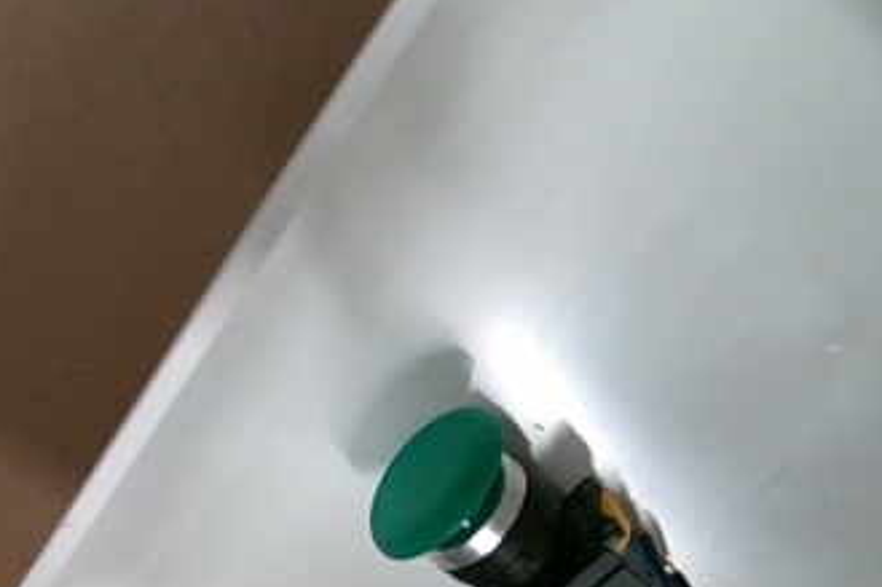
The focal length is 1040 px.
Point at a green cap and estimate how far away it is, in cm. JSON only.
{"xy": [438, 489], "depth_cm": 22.0}
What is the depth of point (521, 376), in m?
0.238
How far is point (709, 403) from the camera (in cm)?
24.1
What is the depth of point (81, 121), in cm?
28.8
